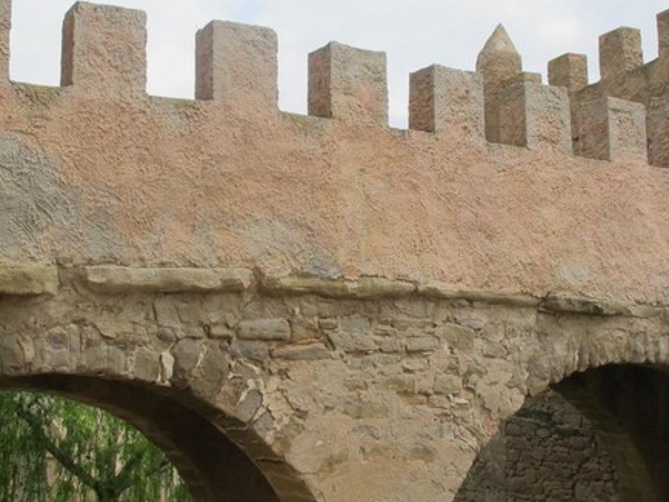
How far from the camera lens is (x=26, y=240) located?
4.89 meters

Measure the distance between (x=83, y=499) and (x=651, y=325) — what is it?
679 centimetres

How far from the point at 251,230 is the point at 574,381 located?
12.9 feet

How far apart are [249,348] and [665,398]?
458 centimetres

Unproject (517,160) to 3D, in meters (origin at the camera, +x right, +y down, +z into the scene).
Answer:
(1.09, -0.54, 6.38)

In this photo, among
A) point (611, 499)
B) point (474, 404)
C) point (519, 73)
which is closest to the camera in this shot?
point (474, 404)

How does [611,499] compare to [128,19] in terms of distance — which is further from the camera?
[611,499]

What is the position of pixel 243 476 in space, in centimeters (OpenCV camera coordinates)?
(-62, 153, 719)

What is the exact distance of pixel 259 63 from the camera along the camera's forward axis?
559 cm

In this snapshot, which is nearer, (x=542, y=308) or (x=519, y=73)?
(x=542, y=308)

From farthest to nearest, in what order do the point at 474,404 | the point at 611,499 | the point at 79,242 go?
the point at 611,499 → the point at 474,404 → the point at 79,242

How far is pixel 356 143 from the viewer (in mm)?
5849

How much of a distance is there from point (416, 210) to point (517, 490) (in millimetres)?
4999

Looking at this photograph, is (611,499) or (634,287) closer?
(634,287)

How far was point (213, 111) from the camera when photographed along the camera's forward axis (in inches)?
215

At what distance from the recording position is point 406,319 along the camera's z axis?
584 centimetres

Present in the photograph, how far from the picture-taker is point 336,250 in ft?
18.6

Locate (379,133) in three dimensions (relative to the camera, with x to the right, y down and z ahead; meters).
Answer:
(0.25, -0.65, 5.93)

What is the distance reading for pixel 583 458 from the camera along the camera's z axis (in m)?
9.56

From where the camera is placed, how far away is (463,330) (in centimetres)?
600

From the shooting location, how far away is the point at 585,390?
8.45 meters

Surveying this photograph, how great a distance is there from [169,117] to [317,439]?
1.79 metres

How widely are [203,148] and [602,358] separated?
2777mm
